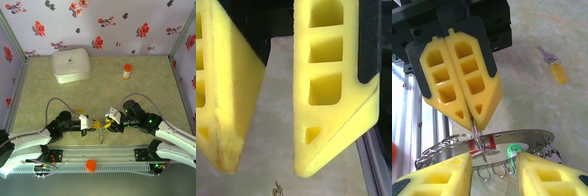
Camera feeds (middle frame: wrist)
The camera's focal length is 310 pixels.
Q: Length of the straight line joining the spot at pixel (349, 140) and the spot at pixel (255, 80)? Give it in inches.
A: 2.3 in
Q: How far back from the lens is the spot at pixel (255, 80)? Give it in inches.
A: 5.7 in
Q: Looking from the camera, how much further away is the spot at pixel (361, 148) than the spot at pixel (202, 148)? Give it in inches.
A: 9.8 in
